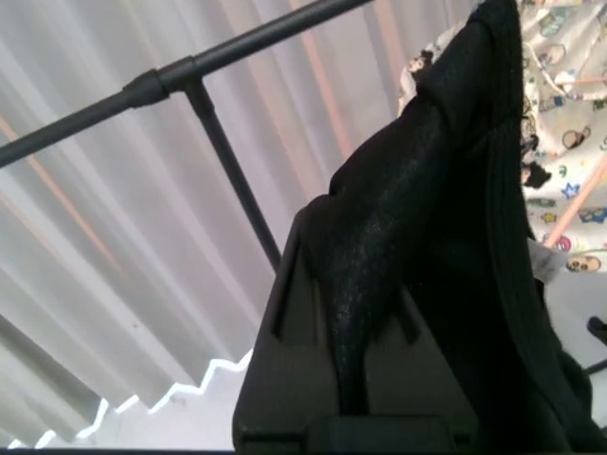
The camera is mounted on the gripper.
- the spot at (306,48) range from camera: 102 cm
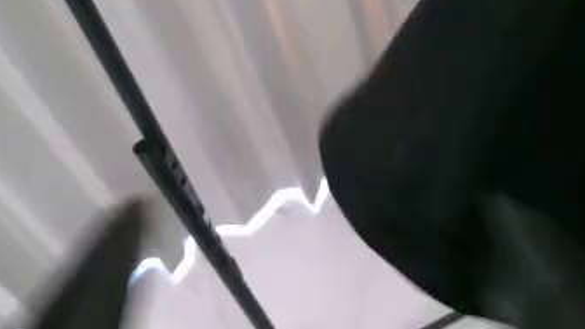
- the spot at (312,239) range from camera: 137 cm
